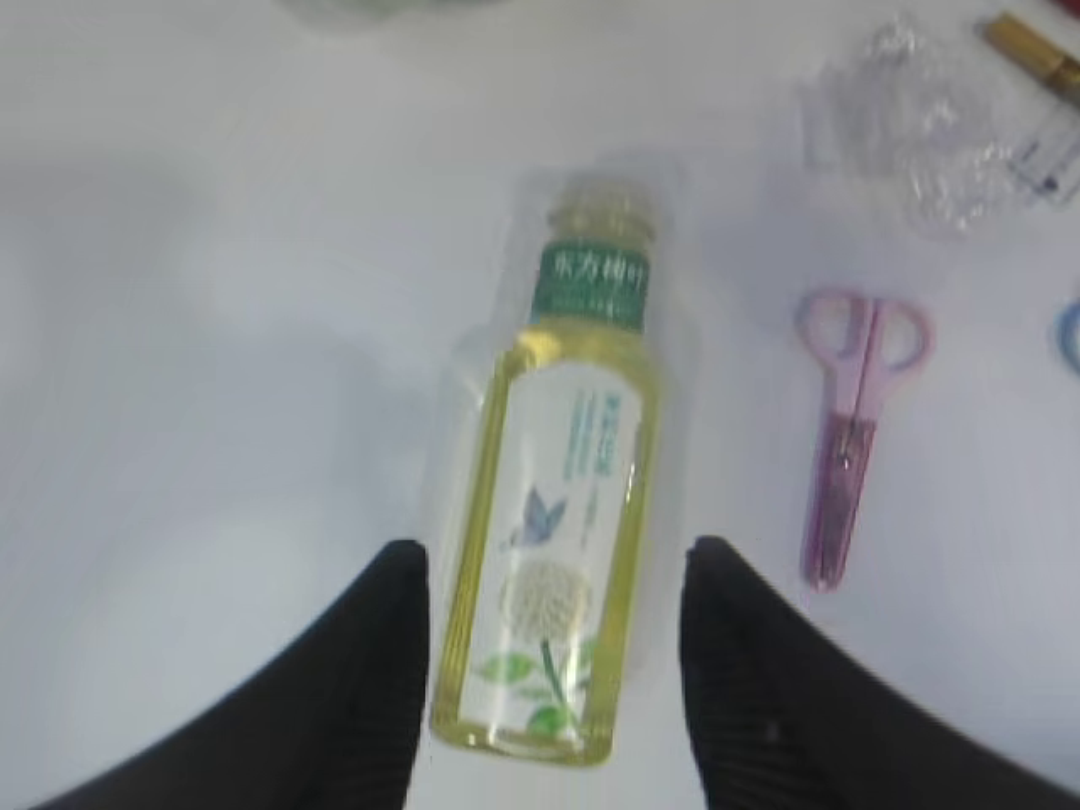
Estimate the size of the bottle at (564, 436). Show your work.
Actual size ~ 21.7 cm
Edge pixels: (517, 756), (602, 179)
Size in the image = sqrt((602 - 517)**2 + (756 - 179)**2) = 583 px
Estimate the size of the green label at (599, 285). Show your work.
Actual size ~ 3.9 cm
Edge pixels: (538, 279), (647, 290)
Size in the image = sqrt((647 - 538)**2 + (290 - 279)**2) = 110 px
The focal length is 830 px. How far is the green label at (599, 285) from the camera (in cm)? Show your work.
Depth = focal length * actual size / size in the image = 830 * 3.9 / 110 = 29.4 cm
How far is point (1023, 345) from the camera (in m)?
0.34
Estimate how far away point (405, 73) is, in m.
0.34
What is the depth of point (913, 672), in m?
0.32
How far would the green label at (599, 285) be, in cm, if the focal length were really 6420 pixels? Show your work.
Depth = focal length * actual size / size in the image = 6420 * 3.9 / 110 = 227.6 cm
